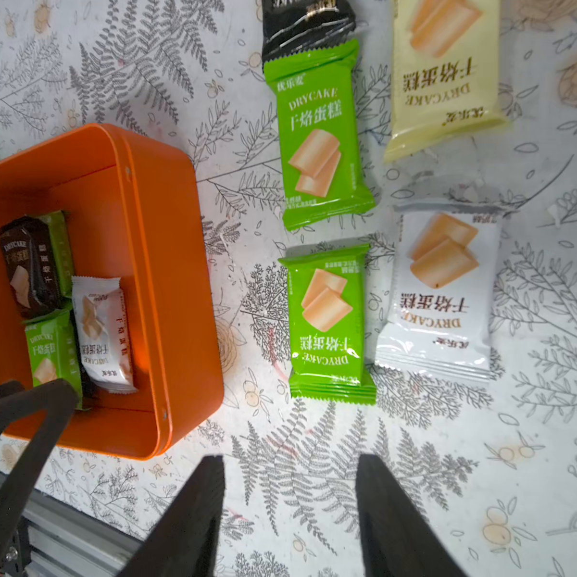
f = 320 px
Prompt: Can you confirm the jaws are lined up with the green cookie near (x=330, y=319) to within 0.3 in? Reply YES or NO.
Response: NO

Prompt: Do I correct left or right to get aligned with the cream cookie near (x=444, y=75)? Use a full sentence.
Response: From the hand's current position, the cream cookie near (x=444, y=75) is to the right.

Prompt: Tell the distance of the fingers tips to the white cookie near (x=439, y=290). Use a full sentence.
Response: Measured at the fingertips, my distance to the white cookie near (x=439, y=290) is 4 in.

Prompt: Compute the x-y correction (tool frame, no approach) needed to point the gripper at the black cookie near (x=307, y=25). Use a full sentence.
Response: Before approaching the black cookie near (x=307, y=25), the arm must first move 0 in to the right and 5 in up.

